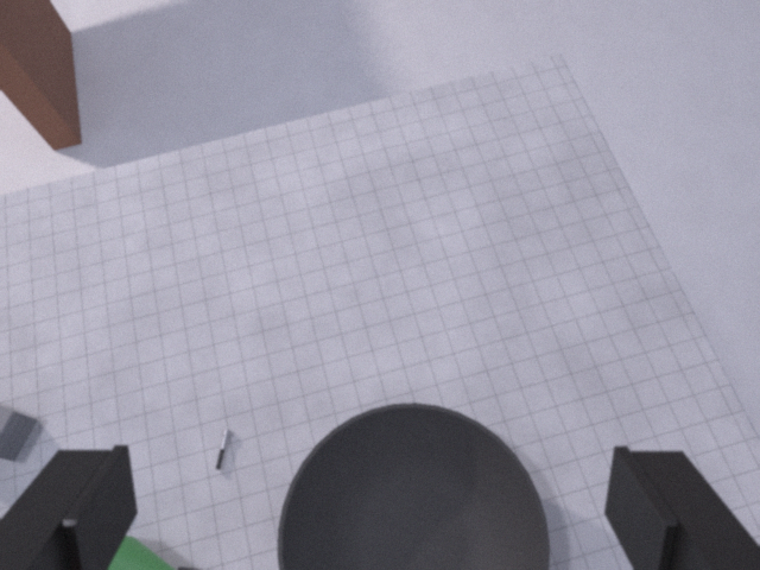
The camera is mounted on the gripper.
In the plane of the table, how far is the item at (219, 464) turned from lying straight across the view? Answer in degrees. 81 degrees
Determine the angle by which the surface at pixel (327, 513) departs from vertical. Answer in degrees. 50 degrees
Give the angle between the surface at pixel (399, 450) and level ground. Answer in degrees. 39 degrees
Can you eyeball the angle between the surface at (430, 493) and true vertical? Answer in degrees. 90 degrees
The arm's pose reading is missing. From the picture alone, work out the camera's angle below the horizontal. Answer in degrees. 66 degrees
